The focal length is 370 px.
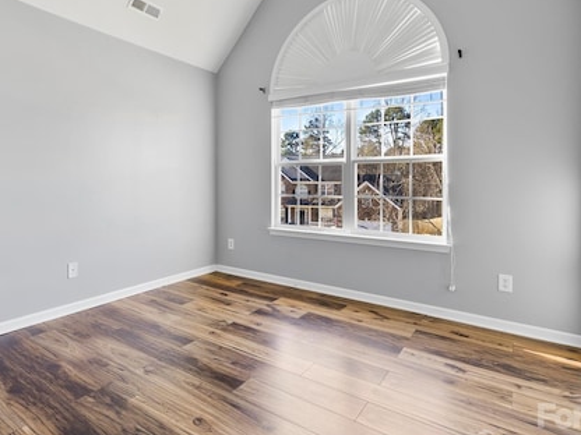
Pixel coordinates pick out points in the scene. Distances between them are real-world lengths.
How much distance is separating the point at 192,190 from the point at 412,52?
8.14ft

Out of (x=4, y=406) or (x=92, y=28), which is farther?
(x=92, y=28)

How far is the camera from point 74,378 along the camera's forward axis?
77.1 inches

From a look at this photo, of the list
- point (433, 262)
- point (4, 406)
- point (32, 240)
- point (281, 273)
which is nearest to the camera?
point (4, 406)

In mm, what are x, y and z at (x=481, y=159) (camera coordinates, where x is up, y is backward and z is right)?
(444, -2937, 1368)

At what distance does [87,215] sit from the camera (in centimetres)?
291

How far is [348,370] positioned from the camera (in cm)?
227

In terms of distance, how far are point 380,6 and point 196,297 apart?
3016 mm

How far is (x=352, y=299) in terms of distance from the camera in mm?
3504

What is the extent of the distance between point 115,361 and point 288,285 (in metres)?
1.97

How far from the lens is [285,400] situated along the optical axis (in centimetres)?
193

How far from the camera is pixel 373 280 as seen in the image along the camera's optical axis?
3.41 meters

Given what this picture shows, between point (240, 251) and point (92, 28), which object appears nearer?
point (92, 28)

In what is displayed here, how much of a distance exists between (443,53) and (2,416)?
358cm

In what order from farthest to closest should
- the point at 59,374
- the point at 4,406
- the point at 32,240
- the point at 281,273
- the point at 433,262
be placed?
the point at 281,273
the point at 433,262
the point at 32,240
the point at 59,374
the point at 4,406

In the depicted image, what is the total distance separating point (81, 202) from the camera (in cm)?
285

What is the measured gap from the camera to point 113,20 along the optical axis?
2.83 m

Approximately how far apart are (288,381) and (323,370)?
245 mm

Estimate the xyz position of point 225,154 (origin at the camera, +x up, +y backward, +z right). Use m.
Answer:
(0.74, -4.14, -0.77)

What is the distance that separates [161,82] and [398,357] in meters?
3.10

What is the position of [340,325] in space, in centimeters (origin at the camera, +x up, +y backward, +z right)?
(-79, -290, 34)

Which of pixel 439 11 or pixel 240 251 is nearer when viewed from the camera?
pixel 439 11

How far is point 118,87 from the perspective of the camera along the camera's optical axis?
120 inches
